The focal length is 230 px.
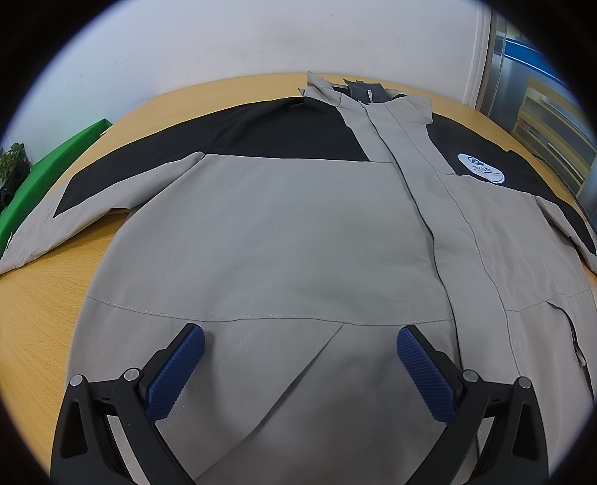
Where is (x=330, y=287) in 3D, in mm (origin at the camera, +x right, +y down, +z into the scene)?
(17, 17, 118)

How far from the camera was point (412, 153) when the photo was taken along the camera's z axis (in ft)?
0.646

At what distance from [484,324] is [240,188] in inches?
7.54

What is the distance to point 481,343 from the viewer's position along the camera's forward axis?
9.0 cm

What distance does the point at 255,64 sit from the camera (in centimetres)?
56.6

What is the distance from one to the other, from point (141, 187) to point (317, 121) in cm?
20.7

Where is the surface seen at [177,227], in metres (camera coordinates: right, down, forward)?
(-0.083, -0.019, 0.142)

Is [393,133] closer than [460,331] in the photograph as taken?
No

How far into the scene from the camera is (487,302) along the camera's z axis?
10.3cm

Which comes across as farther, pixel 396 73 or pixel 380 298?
pixel 396 73

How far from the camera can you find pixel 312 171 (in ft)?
0.583

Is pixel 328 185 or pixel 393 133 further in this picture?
pixel 393 133

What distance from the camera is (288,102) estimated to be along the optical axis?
27.5cm

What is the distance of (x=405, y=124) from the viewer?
9.63 inches

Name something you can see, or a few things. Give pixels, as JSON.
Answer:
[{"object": "wooden table", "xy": [33, 298]}]

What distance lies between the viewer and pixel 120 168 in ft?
0.689

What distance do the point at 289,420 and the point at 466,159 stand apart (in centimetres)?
31.3

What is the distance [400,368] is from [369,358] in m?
0.017
